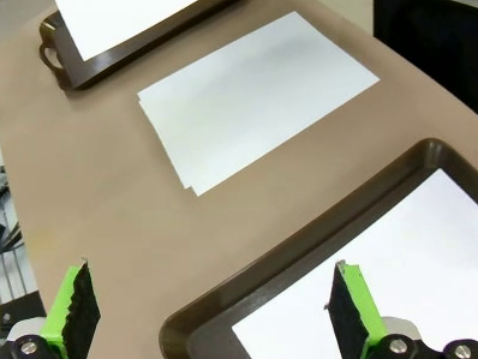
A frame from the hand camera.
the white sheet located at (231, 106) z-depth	61.1 centimetres
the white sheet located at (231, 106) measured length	29.8 centimetres
